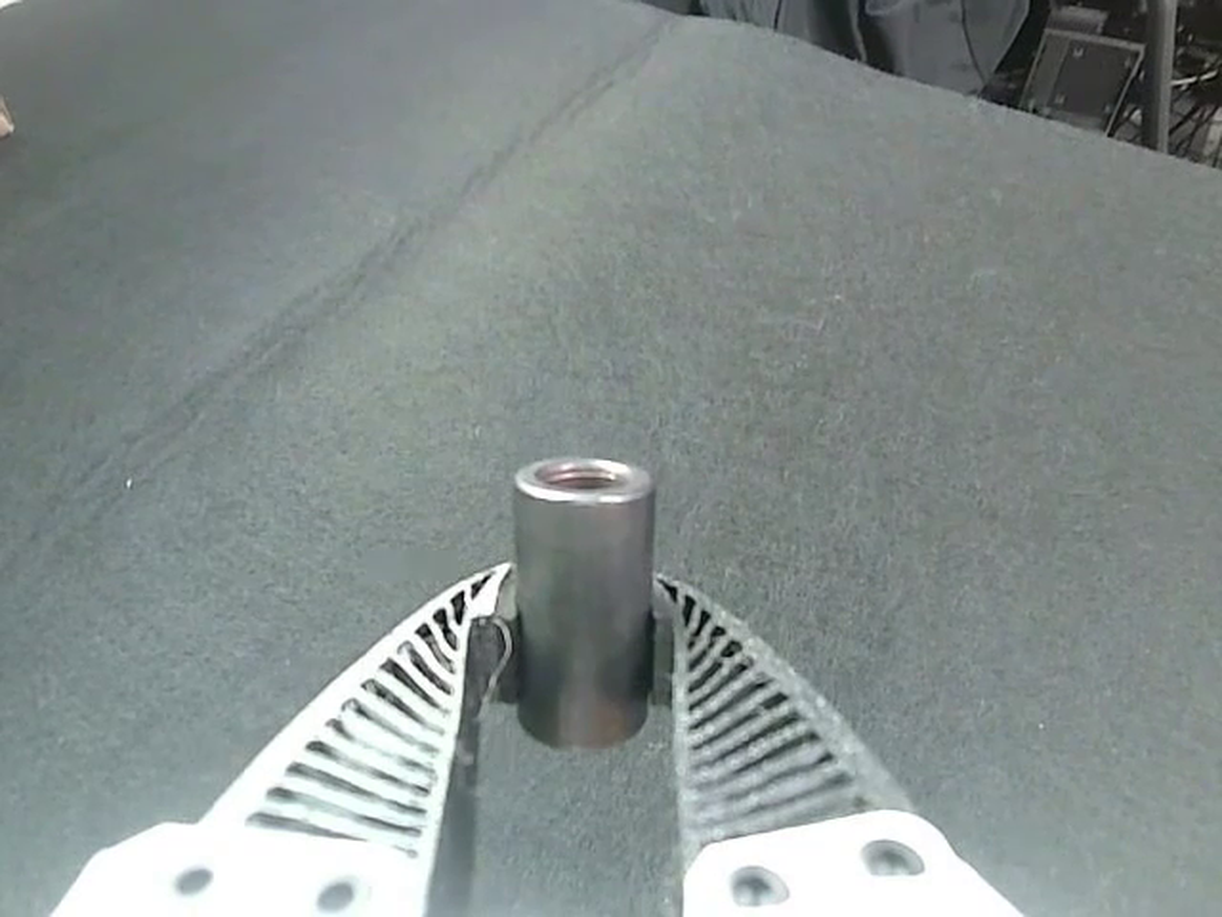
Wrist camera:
Before I go further, how long is the grey sleeve located at <583, 595>? In mm, please.
In the real world, the longest dimension of the grey sleeve located at <583, 595> is about 41 millimeters.
Looking at the picture, what's the actual width of the grey sleeve located at <583, 595>? In mm, please.
The real width of the grey sleeve located at <583, 595> is roughly 19 millimeters.
